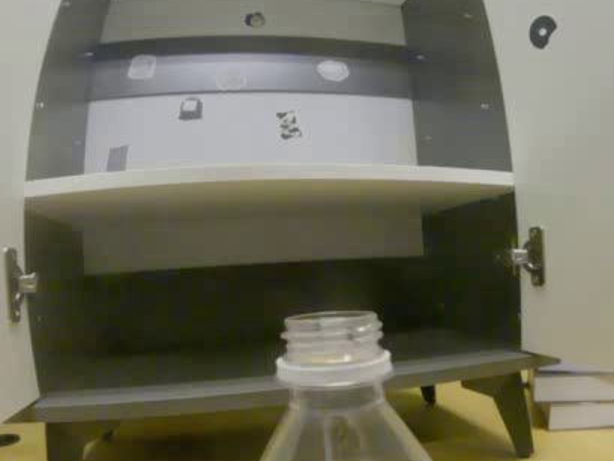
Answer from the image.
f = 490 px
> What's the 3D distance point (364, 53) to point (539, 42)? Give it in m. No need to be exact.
0.37 metres
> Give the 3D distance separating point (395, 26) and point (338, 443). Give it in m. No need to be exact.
0.78 metres
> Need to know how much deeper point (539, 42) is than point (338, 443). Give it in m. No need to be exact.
0.27 metres
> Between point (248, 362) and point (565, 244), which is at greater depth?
point (248, 362)
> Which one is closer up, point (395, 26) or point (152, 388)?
point (152, 388)
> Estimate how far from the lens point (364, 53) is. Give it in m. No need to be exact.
0.71 metres
